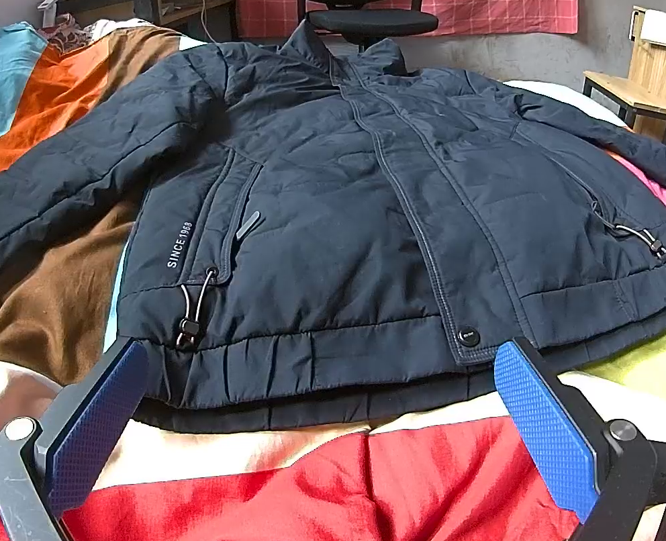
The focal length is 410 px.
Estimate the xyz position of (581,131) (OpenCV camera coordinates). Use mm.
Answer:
(335, -175, 454)

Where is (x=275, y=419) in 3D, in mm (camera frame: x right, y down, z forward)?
(-32, 86, 224)

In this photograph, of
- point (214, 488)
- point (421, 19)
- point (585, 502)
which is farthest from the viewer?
point (421, 19)

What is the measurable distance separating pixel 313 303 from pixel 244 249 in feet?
0.236

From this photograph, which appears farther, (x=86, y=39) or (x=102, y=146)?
(x=86, y=39)

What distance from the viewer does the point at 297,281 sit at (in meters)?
0.250

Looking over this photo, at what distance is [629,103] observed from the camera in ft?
2.965

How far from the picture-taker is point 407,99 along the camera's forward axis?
0.550 metres

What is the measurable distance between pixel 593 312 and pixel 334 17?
1.453 m

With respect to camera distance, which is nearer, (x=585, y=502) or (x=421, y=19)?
(x=585, y=502)

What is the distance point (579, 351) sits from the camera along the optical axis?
0.820ft

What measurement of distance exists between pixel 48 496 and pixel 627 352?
353 mm

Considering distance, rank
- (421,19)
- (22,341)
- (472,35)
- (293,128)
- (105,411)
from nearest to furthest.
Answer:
(105,411) < (22,341) < (293,128) < (421,19) < (472,35)

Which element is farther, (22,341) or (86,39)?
(86,39)

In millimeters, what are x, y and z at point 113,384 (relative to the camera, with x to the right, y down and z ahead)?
(-53, 29, 88)

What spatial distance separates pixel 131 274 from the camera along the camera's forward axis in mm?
269

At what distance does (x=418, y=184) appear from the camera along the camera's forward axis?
1.142 feet

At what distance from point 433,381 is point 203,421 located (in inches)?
5.43

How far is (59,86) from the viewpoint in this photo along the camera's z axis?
0.540m

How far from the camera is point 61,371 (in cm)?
23.6

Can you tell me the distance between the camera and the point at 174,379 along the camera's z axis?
0.220m

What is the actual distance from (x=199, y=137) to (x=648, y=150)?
0.594 metres

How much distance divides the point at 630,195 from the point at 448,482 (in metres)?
0.335
